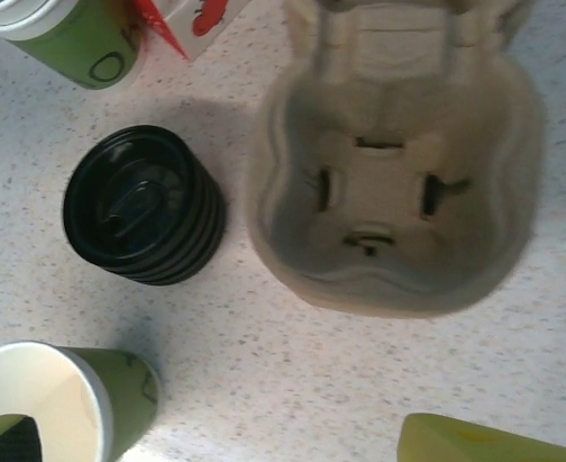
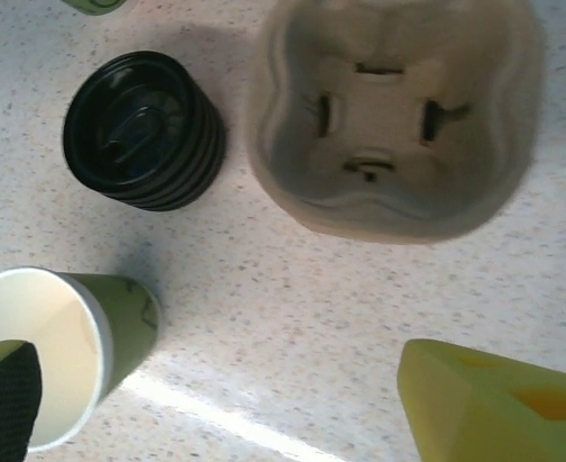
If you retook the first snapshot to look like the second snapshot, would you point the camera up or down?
down
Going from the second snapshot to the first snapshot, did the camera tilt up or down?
up
